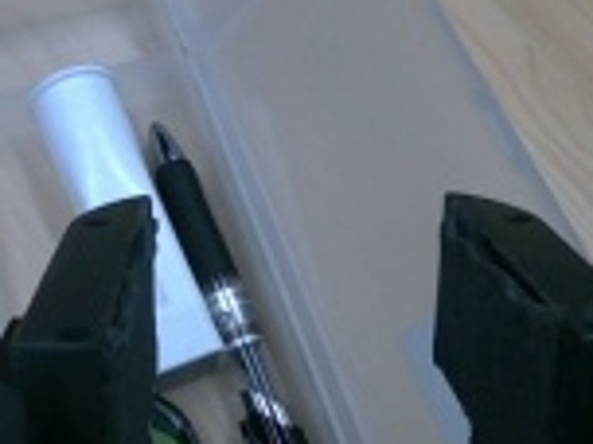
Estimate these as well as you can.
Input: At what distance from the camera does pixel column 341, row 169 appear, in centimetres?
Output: Its depth is about 24 cm.
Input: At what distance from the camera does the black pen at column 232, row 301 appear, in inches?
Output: I'd estimate 9 in.
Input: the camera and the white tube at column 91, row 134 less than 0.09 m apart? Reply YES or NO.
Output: NO
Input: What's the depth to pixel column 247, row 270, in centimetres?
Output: Somewhere near 24 cm.
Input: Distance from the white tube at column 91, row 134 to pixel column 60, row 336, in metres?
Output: About 0.16 m.
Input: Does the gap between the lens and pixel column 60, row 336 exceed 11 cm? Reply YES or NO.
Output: NO
